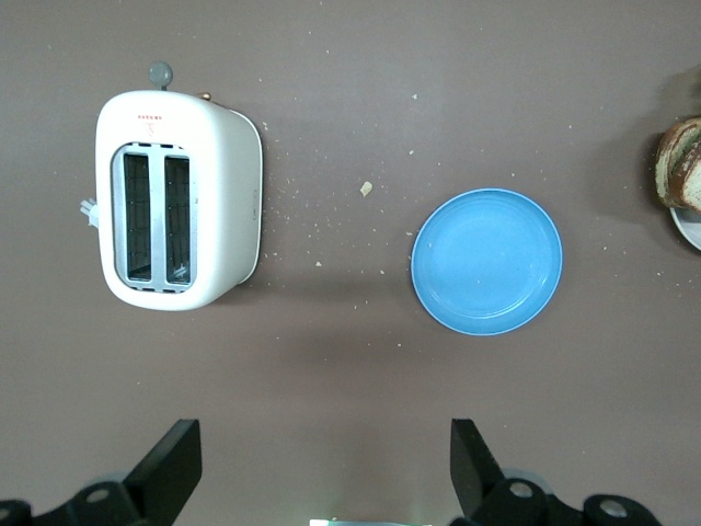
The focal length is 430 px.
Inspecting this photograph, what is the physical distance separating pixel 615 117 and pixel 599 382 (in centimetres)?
36.7

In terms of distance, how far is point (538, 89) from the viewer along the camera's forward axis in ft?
1.742

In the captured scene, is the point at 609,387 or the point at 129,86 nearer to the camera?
the point at 129,86

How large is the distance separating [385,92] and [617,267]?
392 millimetres

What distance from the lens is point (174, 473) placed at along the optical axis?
12.8cm

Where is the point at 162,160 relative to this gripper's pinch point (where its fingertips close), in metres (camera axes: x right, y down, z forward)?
(-0.177, -0.167, 0.249)

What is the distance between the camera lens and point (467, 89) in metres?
0.534

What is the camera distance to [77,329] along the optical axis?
62.4 centimetres

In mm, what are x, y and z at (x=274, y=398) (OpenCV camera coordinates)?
(-120, 196, 635)

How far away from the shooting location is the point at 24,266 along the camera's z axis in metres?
0.607

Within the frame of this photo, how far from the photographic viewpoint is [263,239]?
0.584 metres

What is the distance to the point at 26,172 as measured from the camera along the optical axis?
578mm

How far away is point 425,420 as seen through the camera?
0.634m

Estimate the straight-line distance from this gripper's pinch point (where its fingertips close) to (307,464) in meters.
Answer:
0.553

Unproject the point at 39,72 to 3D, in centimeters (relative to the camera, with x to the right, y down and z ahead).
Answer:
(-41.0, -25.5, 55.0)

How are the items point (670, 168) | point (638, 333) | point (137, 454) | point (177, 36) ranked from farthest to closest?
1. point (137, 454)
2. point (638, 333)
3. point (177, 36)
4. point (670, 168)

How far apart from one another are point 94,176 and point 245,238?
251 millimetres

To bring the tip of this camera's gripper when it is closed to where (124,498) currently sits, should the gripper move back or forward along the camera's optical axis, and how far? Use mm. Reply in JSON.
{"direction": "back", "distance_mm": 61}

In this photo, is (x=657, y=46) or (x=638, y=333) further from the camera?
(x=638, y=333)

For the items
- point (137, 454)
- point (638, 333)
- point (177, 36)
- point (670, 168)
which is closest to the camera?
point (670, 168)

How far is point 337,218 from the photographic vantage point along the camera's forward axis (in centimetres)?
57.5

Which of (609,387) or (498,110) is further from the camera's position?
(609,387)

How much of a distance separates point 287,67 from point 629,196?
18.73 inches

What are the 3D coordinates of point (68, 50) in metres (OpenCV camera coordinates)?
(-0.369, -0.280, 0.543)

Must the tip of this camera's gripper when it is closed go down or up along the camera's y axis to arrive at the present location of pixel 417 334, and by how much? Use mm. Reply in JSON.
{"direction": "down", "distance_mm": 33}

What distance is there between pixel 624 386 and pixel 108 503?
2.266 feet

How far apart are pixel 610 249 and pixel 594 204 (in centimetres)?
6.7
